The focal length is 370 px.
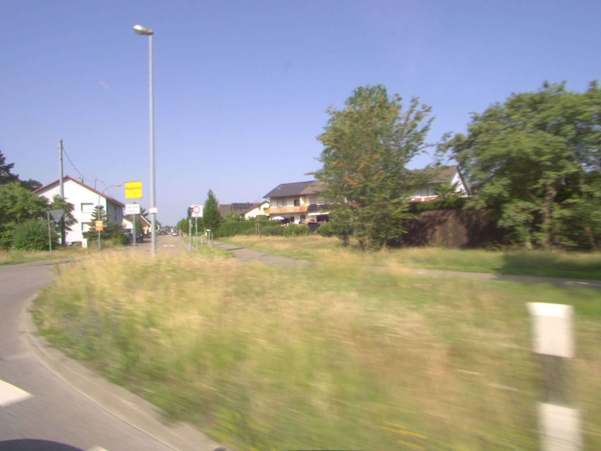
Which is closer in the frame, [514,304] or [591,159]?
[514,304]

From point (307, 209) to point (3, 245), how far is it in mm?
39357

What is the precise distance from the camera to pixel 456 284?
7123 mm

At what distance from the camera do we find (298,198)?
2503 inches

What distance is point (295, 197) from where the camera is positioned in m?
63.8

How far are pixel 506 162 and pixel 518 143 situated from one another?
2.45m

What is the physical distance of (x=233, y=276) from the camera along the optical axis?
8764 mm

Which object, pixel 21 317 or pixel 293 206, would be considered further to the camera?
pixel 293 206

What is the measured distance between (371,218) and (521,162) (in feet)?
24.6

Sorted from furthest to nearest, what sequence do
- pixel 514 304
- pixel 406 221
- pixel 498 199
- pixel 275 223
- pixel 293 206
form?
pixel 293 206 → pixel 275 223 → pixel 406 221 → pixel 498 199 → pixel 514 304

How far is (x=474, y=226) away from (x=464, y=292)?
15463mm

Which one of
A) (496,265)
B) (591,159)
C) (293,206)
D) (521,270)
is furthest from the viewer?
(293,206)

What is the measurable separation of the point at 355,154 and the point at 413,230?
24.4 feet

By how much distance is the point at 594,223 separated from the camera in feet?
45.5

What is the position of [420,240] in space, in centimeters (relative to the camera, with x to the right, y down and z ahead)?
(735, 88, 2208)

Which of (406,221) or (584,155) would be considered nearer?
(584,155)

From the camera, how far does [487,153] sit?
47.2 ft

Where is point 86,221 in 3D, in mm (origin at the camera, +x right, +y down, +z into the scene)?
(-31411, -569, 56358)

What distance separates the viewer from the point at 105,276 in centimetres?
694

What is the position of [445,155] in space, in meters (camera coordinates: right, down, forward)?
(7.26, -3.39, 18.10)

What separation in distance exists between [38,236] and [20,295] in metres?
23.8

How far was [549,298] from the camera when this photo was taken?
5.98 metres

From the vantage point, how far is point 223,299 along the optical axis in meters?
6.39
